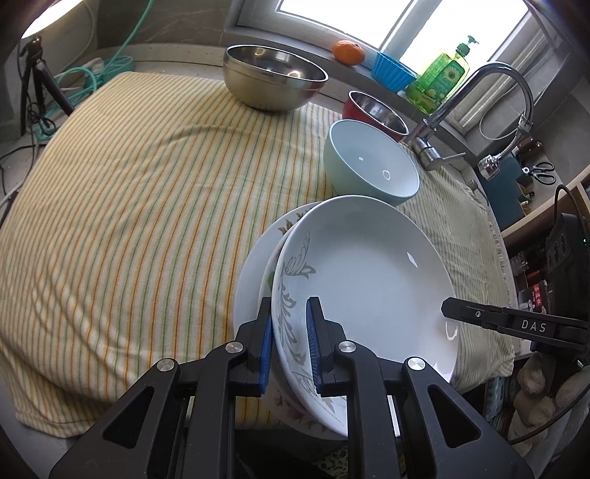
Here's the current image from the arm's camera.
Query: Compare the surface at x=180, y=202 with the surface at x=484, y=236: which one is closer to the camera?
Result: The surface at x=180, y=202
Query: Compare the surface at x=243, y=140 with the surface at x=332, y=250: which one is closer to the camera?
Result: The surface at x=332, y=250
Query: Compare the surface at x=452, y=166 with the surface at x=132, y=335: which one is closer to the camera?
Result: The surface at x=132, y=335
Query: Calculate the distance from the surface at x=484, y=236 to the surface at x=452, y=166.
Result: 12.0 inches
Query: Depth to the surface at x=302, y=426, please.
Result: 4.2 inches
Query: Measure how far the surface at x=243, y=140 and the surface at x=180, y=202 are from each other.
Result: 4.0 inches
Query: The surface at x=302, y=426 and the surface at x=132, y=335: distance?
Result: 5.1 inches
